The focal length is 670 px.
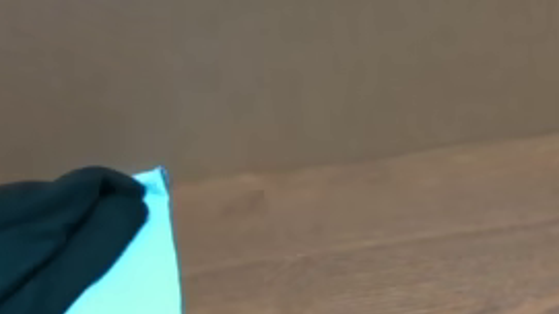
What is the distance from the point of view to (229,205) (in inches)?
22.72

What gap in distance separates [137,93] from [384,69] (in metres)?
0.212

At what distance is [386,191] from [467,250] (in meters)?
0.119

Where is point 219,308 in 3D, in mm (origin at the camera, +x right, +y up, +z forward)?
(-38, -98, 438)

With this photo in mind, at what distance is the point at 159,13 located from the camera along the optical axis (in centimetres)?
57.7

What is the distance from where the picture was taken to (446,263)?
0.436 m

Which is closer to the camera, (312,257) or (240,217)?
(312,257)

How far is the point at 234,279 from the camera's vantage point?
468 mm

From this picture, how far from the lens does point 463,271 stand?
425 millimetres

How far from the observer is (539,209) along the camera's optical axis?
477 mm

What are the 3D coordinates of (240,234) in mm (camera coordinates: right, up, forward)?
(-29, -60, 527)

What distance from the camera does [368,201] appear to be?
0.541 metres

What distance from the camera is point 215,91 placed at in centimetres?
60.3

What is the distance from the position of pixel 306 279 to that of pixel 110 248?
158mm

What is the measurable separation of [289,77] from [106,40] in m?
0.149

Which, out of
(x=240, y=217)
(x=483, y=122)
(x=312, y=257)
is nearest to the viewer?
(x=312, y=257)

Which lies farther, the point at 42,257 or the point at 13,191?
the point at 13,191

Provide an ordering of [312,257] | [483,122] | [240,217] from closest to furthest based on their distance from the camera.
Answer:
[312,257], [240,217], [483,122]

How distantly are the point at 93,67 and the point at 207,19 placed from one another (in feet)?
0.339

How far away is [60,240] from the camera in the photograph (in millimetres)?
520

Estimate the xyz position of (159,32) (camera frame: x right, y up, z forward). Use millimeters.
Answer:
(-93, 99, 583)

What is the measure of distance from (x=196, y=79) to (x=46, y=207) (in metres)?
0.159
